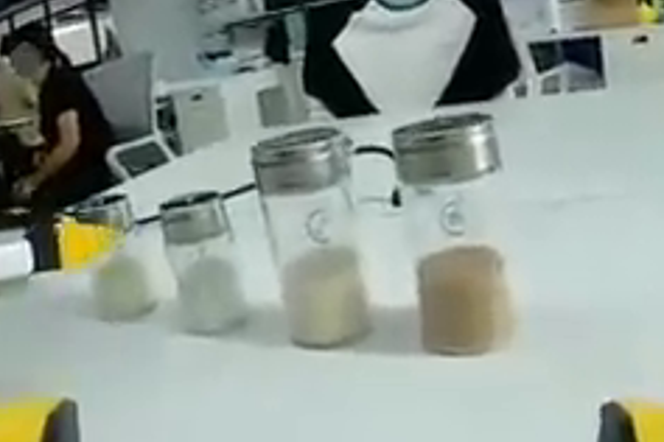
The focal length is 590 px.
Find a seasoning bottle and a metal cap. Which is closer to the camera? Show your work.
Seasoning bottle: pixel (298, 166), depth: about 31.5 cm
Metal cap: pixel (452, 146), depth: about 27.9 cm
Depths: 27.9 < 31.5
Closer: metal cap
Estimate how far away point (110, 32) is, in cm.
530.3
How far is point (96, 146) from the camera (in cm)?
211.7
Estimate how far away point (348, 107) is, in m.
1.280
